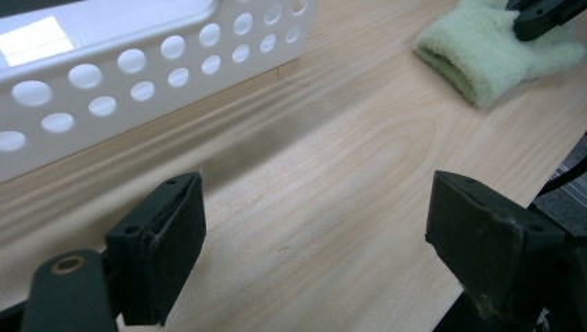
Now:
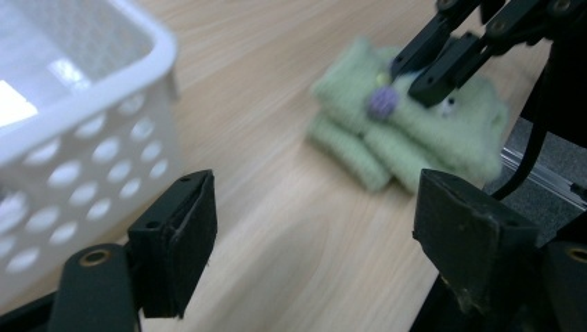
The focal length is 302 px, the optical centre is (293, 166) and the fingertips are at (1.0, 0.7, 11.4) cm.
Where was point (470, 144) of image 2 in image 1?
out of view
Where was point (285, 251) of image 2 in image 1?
[394, 139]
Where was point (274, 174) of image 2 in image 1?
[383, 76]
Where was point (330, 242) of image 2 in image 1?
[436, 141]
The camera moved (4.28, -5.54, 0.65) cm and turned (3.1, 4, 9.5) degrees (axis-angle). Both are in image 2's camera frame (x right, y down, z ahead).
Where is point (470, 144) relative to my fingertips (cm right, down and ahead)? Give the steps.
Same point in image 1: out of view, so can't triangulate
Depth by eye ≈ 15.8 cm
Right of the camera = (x - centre x) × depth / focal length = (470 - 293) × 15.8 / 302 = 9.3 cm
Down from the camera = (y - centre y) × depth / focal length = (144 - 166) × 15.8 / 302 = -1.2 cm
Offset = (right, down, depth) - fingertips = (9.3, -1.2, 15.8) - (1.0, 0.7, 11.4) = (8.3, -1.9, 4.4) cm
Between the fingers? no
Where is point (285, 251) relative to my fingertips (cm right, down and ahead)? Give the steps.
Same point in image 1: (394, 139)
Lens distortion: small
With the camera's turn undone = (394, 139) rotated by (-3.1, -4, -9.5) degrees = (366, 142)
Parallax in y = 142 - 251 = -109 px
Pixels from centre = 142 - 166 = -24 px
Depth = (focal length × move down - pixels from centre × move ahead) / parallax = (302 × (-5.54) - (-24) × 0.65) / (-109) = (-1673.08 - (-15.6)) / (-109) = -1657.48 / (-109) = 15.2 cm
Right of the camera = (x - centre x) × depth / focal length = (285 - 293) × 15.2 / 302 = -0.4 cm
Down from the camera = (y - centre y) × depth / focal length = (251 - 166) × 15.2 / 302 = 4.3 cm
Offset = (right, down, depth) - fingertips = (-0.4, 4.3, 15.2) - (1.0, 0.7, 11.4) = (-1.4, 3.6, 3.8) cm
Between the fingers? no
